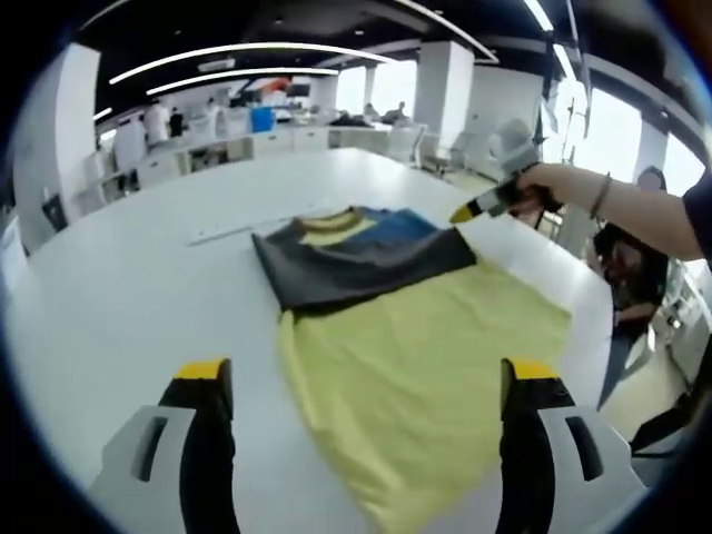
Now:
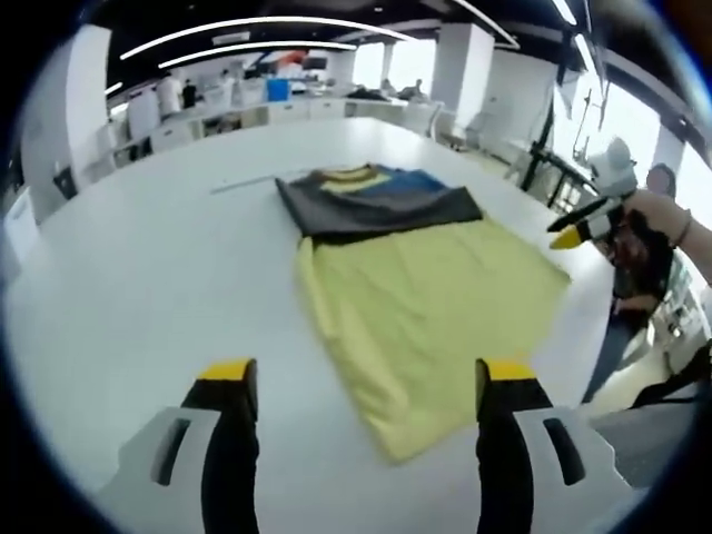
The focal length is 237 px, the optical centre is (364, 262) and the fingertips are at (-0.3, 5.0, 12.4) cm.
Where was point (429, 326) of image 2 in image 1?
[425, 404]
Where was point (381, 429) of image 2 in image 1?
[379, 514]
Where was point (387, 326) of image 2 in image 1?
[379, 409]
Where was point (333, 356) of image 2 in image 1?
[322, 448]
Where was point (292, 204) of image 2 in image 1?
[269, 266]
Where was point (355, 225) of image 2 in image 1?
[338, 291]
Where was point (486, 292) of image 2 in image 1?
[484, 354]
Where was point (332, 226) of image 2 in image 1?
[312, 295]
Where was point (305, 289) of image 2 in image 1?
[288, 373]
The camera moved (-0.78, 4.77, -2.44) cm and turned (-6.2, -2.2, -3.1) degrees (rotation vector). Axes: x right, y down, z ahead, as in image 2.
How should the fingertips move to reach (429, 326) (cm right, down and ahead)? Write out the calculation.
In image 1: (425, 404)
Lens distortion: too large to triangulate
Depth ≈ 20.4 cm
Right of the camera ≈ 5.9 cm
Down from the camera ≈ 5.8 cm
Offset = (right, down, depth) - fingertips = (5.9, 5.8, 20.4) - (-0.3, 5.0, 12.4) = (6.2, 0.8, 8.0) cm
Is that point where the fingertips would close? no
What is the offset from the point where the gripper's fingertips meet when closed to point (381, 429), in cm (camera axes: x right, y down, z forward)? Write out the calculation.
In image 1: (379, 514)
Lens distortion: too large to triangulate
Depth ≈ 13.4 cm
Right of the camera ≈ 1.2 cm
Down from the camera ≈ 11.6 cm
Offset = (right, down, depth) - fingertips = (1.2, 11.6, 13.4) - (-0.3, 5.0, 12.4) = (1.5, 6.6, 1.0) cm
Is that point where the fingertips would close? no
